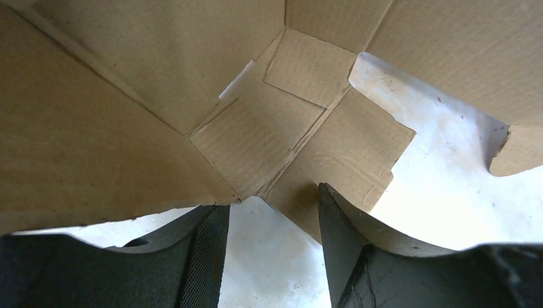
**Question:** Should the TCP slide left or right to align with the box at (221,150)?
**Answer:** left

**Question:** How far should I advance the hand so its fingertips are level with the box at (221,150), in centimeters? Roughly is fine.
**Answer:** 2

